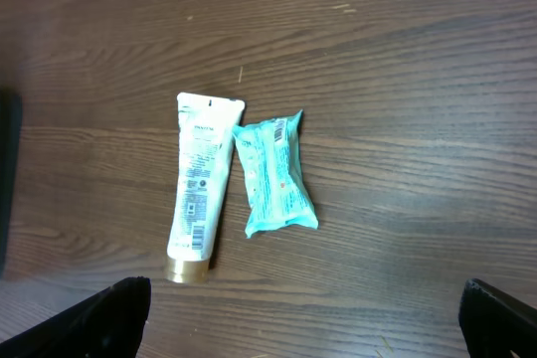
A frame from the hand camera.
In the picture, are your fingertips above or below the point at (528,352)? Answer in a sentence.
In the picture, the fingertips are above the point at (528,352).
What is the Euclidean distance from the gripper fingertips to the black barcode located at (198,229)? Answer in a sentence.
The black barcode located at (198,229) is located 277 millimeters from the end effector's fingertips.
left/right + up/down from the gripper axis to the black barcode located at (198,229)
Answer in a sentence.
The in-plane displacement from the gripper axis to the black barcode located at (198,229) amounts to 113 millimeters left and 124 millimeters down.
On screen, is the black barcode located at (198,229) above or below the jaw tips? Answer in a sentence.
In the picture, the black barcode located at (198,229) is above the jaw tips.
